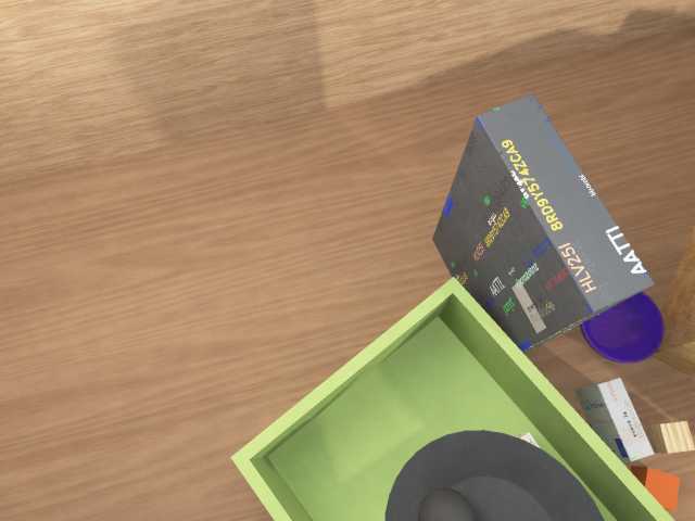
Compute the depth of the box @ x=532, y=230 in camera coordinates. A rough figure will do.
0.45 meters.
Which is further into the scene, the spot at x=281, y=5 or the bowl @ x=626, y=330?
The bowl @ x=626, y=330.
Work out how far the bowl @ x=626, y=330 is from the box @ x=532, y=230. A rough figure will do.
0.34 meters.
Distance from the spot at x=302, y=511 to the block @ x=670, y=436? A rough figure will do.
0.43 meters.
Report the depth value at the block @ x=670, y=436. A rough figure will do.
0.64 meters.
How far is the spot at x=306, y=403 from where the picture was taken? A rough figure will do.
0.57 meters.
